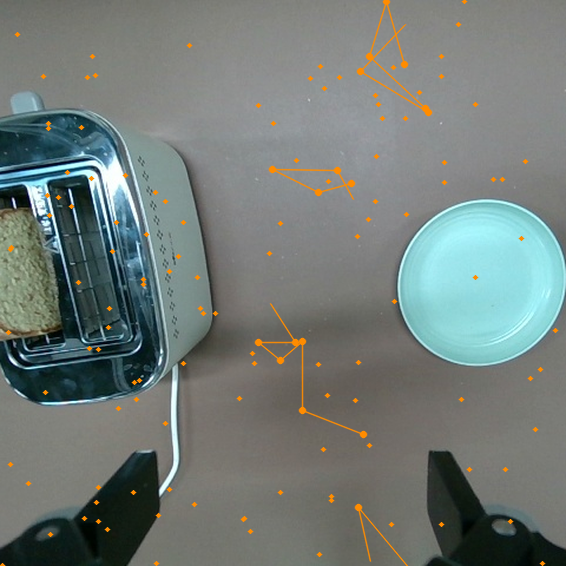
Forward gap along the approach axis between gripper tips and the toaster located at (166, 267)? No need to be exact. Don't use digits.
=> ten inches
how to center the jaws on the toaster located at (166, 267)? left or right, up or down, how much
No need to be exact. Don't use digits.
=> left five inches / up two inches
